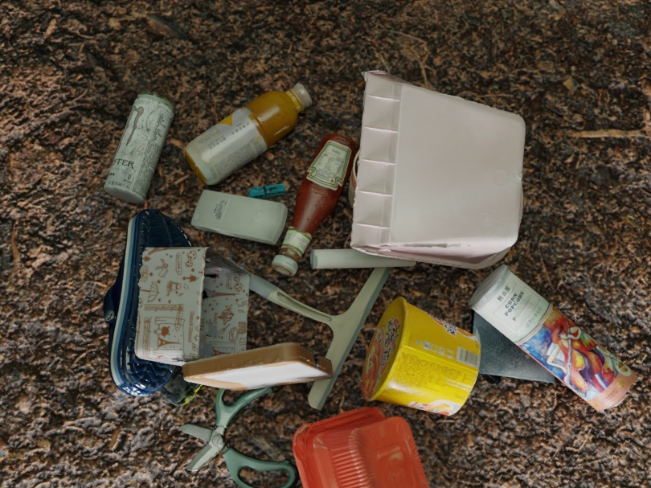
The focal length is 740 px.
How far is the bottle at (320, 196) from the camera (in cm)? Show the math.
Edges: (346, 136), (280, 273)
Actual size across the line of sight ≈ 20.6 cm
Size in the image = sqrt((346 - 280)^2 + (273 - 136)^2) = 152 px
Distance from the camera = focal length * actual size / size in the image = 740 * 20.6 / 152 = 100.3 cm
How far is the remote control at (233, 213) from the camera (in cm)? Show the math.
Edges: (196, 206), (285, 225)
Actual size across the line of sight ≈ 12.3 cm
Size in the image = sqrt((285 - 196)^2 + (225 - 206)^2) = 91 px
Distance from the camera = focal length * actual size / size in the image = 740 * 12.3 / 91 = 100.0 cm
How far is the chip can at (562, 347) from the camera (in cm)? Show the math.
Edges: (481, 282), (622, 397)
Actual size across the line of sight ≈ 23.2 cm
Size in the image = sqrt((622 - 481)^2 + (397 - 282)^2) = 182 px
Distance from the camera = focal length * actual size / size in the image = 740 * 23.2 / 182 = 94.3 cm
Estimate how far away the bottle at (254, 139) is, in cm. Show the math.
Edges: (191, 168), (307, 90)
Actual size across the line of sight ≈ 19.3 cm
Size in the image = sqrt((307 - 191)^2 + (168 - 90)^2) = 140 px
Distance from the camera = focal length * actual size / size in the image = 740 * 19.3 / 140 = 102.0 cm
